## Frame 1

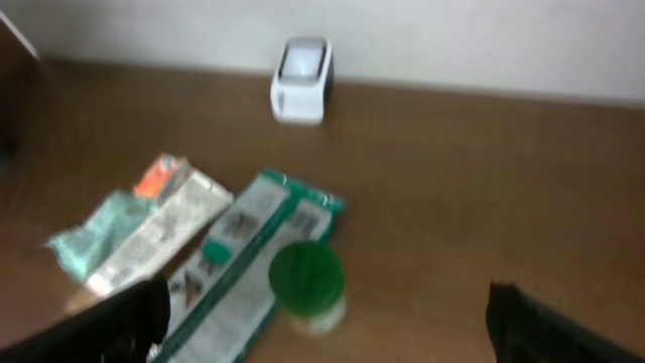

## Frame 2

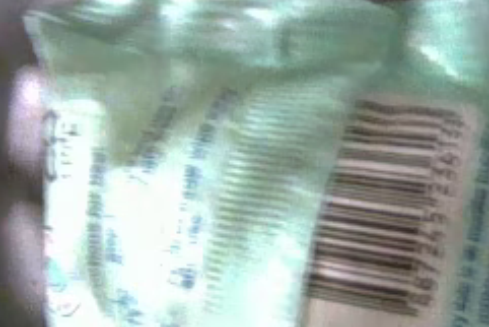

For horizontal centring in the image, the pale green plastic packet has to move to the left.
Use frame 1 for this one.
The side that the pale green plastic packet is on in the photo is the left.
